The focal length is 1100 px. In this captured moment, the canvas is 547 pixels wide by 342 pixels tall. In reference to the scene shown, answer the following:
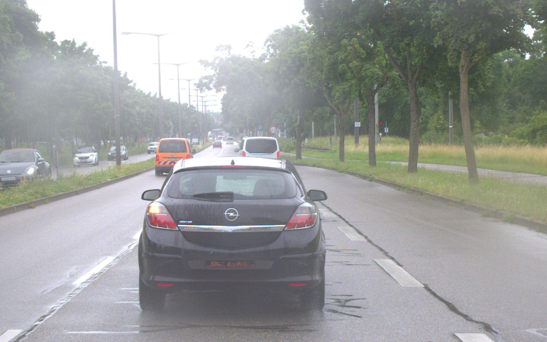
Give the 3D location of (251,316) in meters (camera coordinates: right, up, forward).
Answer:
(-0.19, -1.22, 9.34)

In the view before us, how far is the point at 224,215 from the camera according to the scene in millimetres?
8958

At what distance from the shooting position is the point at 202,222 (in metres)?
9.00

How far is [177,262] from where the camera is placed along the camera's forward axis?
900 centimetres

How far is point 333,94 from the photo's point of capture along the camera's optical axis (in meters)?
77.6

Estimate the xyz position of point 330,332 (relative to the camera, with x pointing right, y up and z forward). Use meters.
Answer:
(0.47, -1.32, 9.08)

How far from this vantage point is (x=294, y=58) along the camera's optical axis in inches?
3051

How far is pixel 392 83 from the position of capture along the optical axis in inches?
2240

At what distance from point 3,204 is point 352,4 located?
22079 millimetres

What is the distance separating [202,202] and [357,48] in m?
45.2

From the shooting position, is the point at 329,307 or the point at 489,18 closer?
the point at 329,307

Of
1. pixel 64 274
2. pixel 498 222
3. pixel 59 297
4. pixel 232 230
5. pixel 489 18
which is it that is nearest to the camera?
pixel 232 230

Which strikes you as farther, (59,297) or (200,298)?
(59,297)

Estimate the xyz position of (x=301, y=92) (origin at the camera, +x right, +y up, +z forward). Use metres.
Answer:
(1.93, 5.47, 77.11)

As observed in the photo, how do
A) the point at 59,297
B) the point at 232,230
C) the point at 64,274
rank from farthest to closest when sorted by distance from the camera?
1. the point at 64,274
2. the point at 59,297
3. the point at 232,230

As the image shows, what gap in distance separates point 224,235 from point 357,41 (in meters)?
46.4

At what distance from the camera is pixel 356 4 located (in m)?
42.9

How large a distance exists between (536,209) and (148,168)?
3556 cm

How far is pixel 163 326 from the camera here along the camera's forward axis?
9.05 m

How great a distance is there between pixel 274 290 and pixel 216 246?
0.59 m

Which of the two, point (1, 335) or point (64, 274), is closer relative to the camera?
point (1, 335)

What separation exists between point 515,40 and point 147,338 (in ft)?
83.9

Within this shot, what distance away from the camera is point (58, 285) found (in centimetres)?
1215
